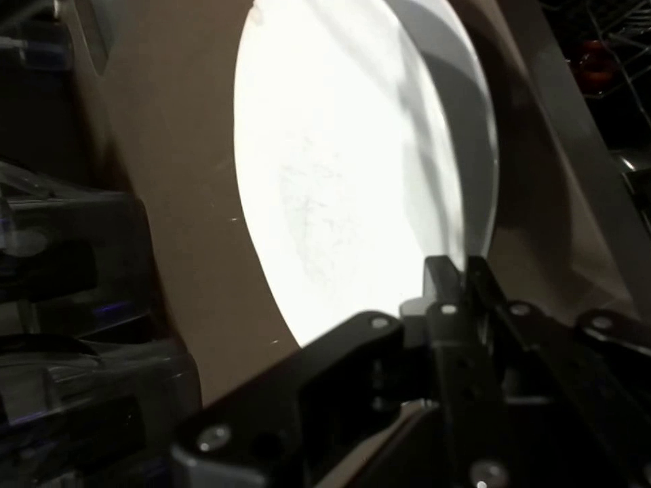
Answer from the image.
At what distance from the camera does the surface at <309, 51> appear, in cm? 25.2
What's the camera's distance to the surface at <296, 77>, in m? 0.264
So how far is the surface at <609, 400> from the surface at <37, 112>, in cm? 79.8
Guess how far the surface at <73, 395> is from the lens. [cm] 48.4
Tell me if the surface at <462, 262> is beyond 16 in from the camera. Nope.
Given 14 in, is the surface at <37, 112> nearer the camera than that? Nope.
